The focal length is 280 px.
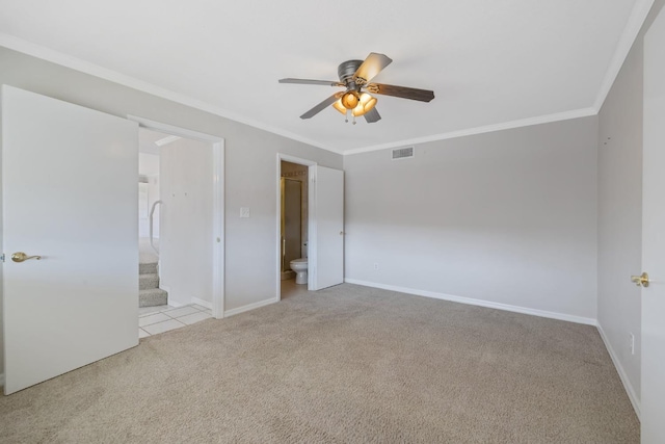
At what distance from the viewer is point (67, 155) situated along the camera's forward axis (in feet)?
6.77

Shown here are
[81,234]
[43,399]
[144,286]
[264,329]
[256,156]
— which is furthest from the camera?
[144,286]

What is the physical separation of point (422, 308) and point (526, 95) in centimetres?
264

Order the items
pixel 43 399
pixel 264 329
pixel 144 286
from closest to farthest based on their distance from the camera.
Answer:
pixel 43 399
pixel 264 329
pixel 144 286

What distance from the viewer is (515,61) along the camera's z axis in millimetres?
2141

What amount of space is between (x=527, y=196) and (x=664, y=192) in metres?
2.61

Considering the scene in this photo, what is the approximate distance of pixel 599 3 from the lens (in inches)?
61.3

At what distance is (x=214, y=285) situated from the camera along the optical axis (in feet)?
10.5

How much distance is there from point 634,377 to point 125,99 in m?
4.36

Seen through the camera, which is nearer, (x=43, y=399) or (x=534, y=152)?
(x=43, y=399)

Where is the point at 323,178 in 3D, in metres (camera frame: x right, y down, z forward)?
(-0.14, -0.71, 4.52)

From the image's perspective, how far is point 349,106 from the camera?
2.18 meters

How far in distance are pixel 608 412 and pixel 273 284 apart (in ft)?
10.8

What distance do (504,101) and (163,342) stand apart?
13.5 feet

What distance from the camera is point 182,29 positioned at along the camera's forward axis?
1.83 m

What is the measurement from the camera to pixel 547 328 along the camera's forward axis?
298 centimetres

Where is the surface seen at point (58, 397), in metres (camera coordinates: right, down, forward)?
(-1.78, 1.14, 1.80)

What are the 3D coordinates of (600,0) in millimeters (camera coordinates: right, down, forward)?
(1477, -1222, 1532)

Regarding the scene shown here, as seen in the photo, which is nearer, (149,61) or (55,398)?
(55,398)

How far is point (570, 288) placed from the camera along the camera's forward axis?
317 centimetres

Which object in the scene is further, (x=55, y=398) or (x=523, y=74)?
(x=523, y=74)

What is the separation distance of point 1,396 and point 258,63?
289 cm

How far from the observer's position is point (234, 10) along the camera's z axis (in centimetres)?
166
